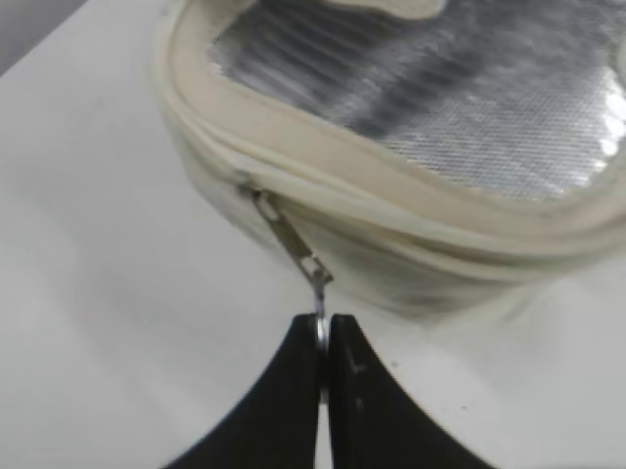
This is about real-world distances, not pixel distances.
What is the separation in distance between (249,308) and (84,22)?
0.917 ft

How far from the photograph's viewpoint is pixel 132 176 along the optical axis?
31.8 cm

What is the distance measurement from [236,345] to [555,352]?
0.16m

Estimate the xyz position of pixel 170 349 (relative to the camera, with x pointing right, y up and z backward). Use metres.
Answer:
(-0.078, -0.072, -0.266)

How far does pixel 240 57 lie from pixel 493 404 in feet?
0.62

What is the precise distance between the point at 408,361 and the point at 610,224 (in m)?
0.15

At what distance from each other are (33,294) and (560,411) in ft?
0.97

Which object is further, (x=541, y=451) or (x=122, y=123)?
(x=122, y=123)

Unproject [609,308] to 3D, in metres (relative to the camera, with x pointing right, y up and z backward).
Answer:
(0.143, -0.043, -0.233)

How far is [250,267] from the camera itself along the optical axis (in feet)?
0.91

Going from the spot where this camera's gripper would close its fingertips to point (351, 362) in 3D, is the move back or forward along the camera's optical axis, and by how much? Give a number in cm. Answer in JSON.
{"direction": "back", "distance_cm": 2.8}

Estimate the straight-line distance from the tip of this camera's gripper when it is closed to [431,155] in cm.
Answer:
6.0

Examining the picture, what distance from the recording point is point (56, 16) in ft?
1.32

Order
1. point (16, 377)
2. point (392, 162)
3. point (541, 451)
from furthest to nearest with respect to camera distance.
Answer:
point (16, 377) → point (541, 451) → point (392, 162)

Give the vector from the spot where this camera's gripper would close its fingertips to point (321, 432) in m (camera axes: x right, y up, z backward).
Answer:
(0.001, -0.069, -0.116)

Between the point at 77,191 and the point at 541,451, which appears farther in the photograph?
the point at 77,191

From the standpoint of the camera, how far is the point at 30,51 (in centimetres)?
40.1

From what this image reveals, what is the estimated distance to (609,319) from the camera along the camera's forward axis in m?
0.23

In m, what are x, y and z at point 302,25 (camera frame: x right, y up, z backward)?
(-0.003, 0.060, -0.150)

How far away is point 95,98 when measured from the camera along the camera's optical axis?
0.35m

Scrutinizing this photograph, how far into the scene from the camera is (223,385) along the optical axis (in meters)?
0.25

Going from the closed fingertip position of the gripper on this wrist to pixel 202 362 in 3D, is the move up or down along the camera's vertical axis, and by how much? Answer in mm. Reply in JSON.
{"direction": "down", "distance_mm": 42}

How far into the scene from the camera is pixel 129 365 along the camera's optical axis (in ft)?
0.88

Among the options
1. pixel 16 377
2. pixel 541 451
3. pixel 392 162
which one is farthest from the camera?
pixel 16 377

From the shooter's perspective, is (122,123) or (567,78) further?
(122,123)

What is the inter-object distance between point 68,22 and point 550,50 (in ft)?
1.26

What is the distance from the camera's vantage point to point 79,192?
32.1 centimetres
